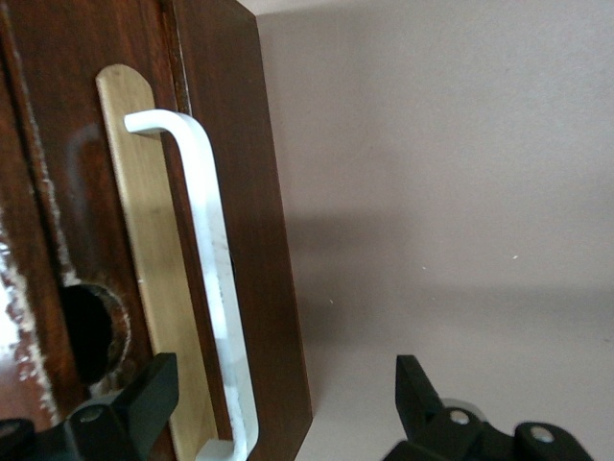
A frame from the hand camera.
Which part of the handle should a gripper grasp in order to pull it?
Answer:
The long, straight middle section.
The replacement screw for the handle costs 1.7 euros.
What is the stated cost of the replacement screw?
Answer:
The replacement screw costs 1.7 euros.
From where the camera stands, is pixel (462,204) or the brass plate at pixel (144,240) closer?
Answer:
The brass plate at pixel (144,240).
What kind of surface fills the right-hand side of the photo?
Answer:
The right-hand side shows a plain, pale surface that resembles a wall.
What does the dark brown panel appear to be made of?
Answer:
The dark brown panel appears to be made of wood.
